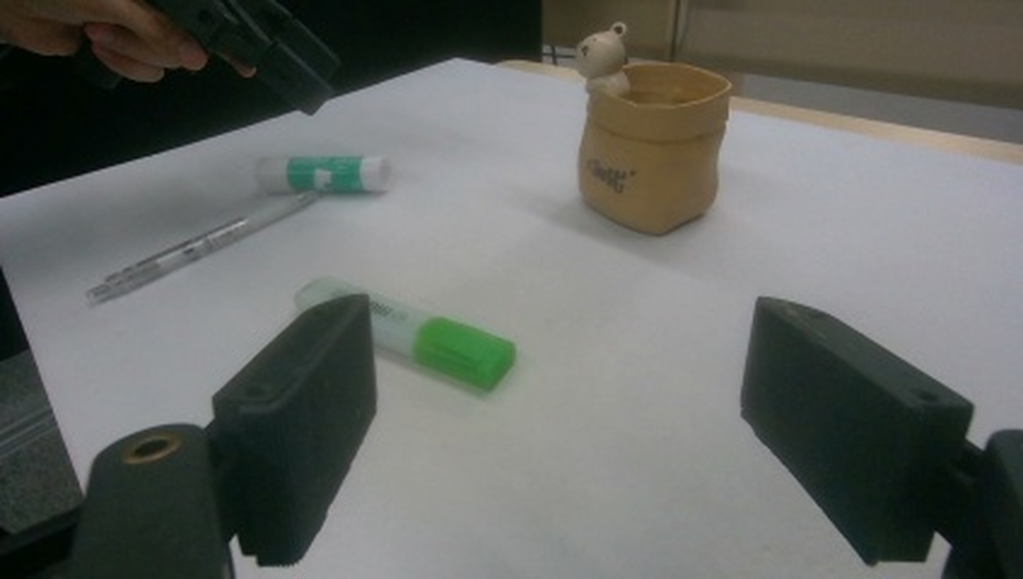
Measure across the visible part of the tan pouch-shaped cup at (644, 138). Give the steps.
Physical size ≈ 10.1 cm
Edge pixels: (631, 227), (656, 64)
Size in the image = √((656 − 631)² + (227 − 64)²) = 165 px
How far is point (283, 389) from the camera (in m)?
0.07
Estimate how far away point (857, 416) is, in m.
0.07
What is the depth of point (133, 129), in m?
0.82
